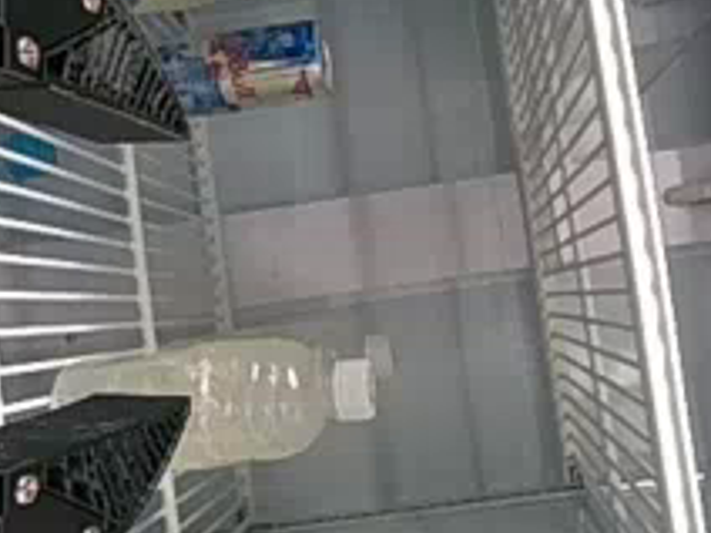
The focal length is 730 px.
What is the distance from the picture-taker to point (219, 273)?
64.9 centimetres

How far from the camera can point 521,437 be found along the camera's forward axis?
24.95 inches

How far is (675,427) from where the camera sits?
0.277 meters

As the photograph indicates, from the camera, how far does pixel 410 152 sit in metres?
0.654

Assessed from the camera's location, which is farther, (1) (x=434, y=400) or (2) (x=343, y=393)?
(1) (x=434, y=400)

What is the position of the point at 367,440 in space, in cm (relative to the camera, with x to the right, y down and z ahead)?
(1.2, 15.6, 65.2)

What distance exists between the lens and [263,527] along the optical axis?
610 mm

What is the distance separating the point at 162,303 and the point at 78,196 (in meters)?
0.112

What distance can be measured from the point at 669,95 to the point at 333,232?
317mm

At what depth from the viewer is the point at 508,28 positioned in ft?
2.013

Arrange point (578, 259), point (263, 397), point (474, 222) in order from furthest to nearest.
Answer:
point (474, 222) > point (578, 259) > point (263, 397)

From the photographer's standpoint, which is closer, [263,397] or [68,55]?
[68,55]

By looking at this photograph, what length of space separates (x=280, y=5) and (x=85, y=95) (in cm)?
55.1

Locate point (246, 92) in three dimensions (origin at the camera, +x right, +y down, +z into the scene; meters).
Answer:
(-0.072, -0.117, 0.498)

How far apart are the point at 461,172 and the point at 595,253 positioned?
13.8cm

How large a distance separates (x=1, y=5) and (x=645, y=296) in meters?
0.239

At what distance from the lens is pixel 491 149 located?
645 mm

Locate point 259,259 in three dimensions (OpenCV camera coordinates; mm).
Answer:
(-82, -6, 649)

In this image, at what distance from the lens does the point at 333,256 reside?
2.102ft

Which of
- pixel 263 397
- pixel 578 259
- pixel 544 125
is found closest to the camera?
pixel 263 397

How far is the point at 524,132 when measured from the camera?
60.3 cm

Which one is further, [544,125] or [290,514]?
[290,514]

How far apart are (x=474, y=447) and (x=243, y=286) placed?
24.8 cm
